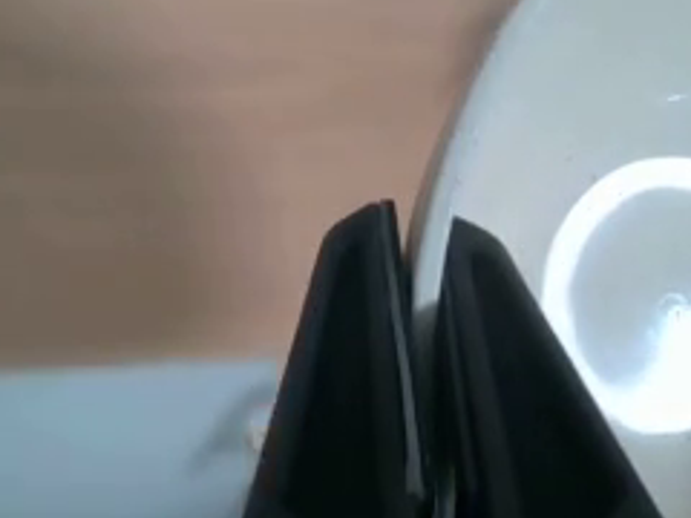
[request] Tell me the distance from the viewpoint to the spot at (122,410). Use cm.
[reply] 33.7 centimetres from the camera.
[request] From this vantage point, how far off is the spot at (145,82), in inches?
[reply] Approximately 12.6 inches.
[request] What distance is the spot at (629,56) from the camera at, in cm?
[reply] 14.4 centimetres or so.
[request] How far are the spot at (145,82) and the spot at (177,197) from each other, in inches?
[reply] About 1.8 inches.
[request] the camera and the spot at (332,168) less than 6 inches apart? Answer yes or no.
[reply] no
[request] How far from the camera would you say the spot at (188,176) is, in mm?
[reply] Approximately 308 millimetres.
